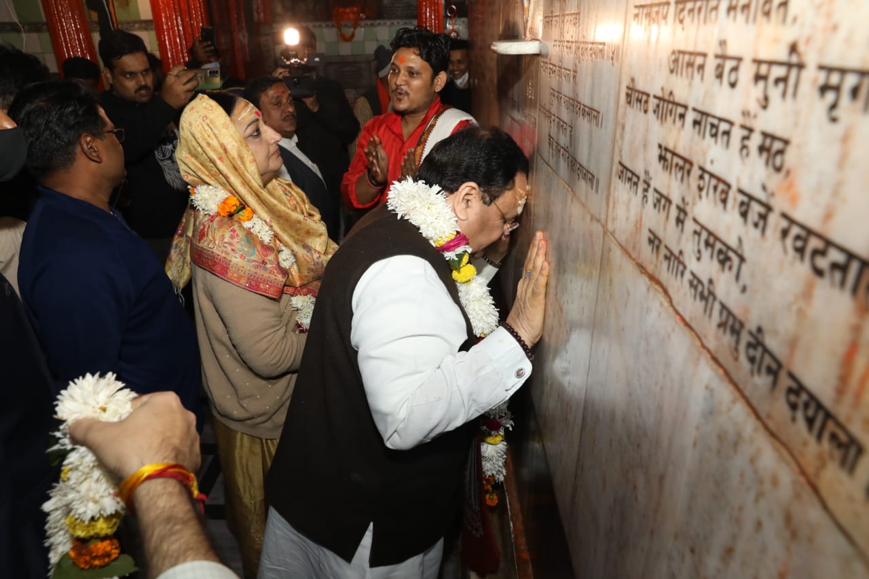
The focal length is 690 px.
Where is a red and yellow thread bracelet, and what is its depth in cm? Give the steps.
Pixel: (159, 474)
Opposite edges: (118, 486), (195, 480)
Apparent size = sqrt((195 - 118)**2 + (486 - 480)**2) = 77 px
True size ~ 8.2 cm
Distance from the camera = focal length * true size / apparent size = 690 * 8.2 / 77 = 73.5 cm
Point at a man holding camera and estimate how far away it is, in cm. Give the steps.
Pixel: (146, 136)
Opposite edges: (129, 32), (165, 260)
Apparent size = sqrt((165 - 129)**2 + (260 - 32)**2) = 231 px
True size ~ 71.1 cm
Distance from the camera = focal length * true size / apparent size = 690 * 71.1 / 231 = 212.4 cm
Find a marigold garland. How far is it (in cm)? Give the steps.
Pixel: (84, 478)
Opposite edges: (79, 567), (93, 375)
Apparent size = sqrt((93 - 79)**2 + (567 - 375)**2) = 193 px
True size ~ 23.4 cm
Distance from the camera = focal length * true size / apparent size = 690 * 23.4 / 193 = 83.7 cm
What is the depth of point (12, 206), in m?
1.315
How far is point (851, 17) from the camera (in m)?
0.432
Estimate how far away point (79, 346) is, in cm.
119.0
